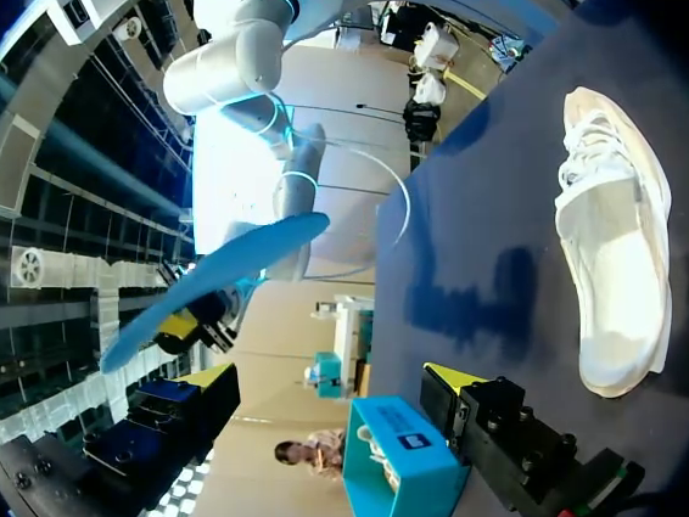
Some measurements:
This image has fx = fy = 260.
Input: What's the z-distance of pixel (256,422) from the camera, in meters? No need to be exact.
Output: Around 2.3 meters
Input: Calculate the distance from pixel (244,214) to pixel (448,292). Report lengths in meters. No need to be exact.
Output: Around 1.5 meters
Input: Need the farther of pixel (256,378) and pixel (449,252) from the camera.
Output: Pixel (256,378)
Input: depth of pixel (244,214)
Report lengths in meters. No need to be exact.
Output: Around 1.6 meters
